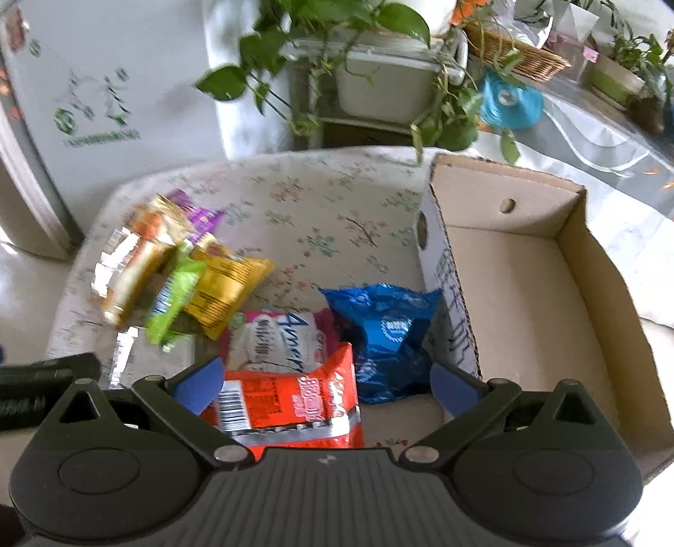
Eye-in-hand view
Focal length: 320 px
[INFO] the cardboard box at pixel (524, 292) range from camera: 10.6 inches
[INFO] point (458, 284) depth from viewpoint: 7.8 inches
[INFO] point-to-point distance the red packet at pixel (288, 404)–the green bag at pixel (172, 301): 4.3 inches
[INFO] range to the blue bag at pixel (384, 331): 7.6 inches
[INFO] camera range to point (264, 204): 14.0 inches
[INFO] real distance point (170, 50) to the blue bag at pixel (384, 331): 15.5 inches
[INFO] how much farther point (91, 195) is than point (512, 141): 4.3 inches
